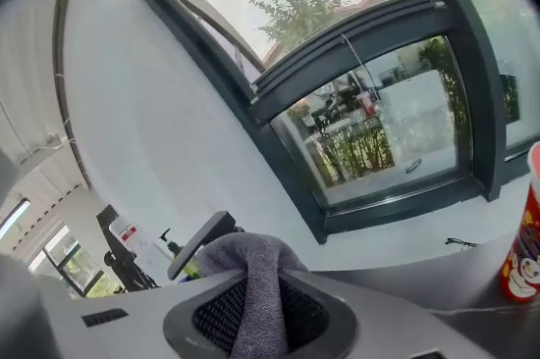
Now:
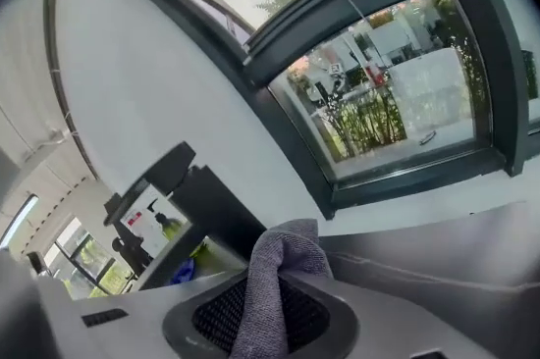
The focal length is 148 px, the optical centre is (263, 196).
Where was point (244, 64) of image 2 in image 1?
[252, 103]
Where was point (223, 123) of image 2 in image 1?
[231, 160]
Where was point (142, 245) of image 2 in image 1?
[135, 261]
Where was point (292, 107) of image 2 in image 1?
[290, 140]
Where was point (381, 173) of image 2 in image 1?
[370, 200]
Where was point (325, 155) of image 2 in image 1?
[318, 181]
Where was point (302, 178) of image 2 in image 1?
[298, 206]
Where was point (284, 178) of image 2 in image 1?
[282, 208]
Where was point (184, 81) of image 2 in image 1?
[195, 119]
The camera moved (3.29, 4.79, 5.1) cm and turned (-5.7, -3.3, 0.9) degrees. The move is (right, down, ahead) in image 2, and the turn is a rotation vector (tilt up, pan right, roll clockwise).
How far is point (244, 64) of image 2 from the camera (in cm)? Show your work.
In image 1: (252, 103)
Lens distortion: too large to triangulate
Depth ~ 36.9 cm
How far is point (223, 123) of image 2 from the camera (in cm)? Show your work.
In image 1: (231, 160)
Lens distortion: too large to triangulate
Depth ~ 34.8 cm
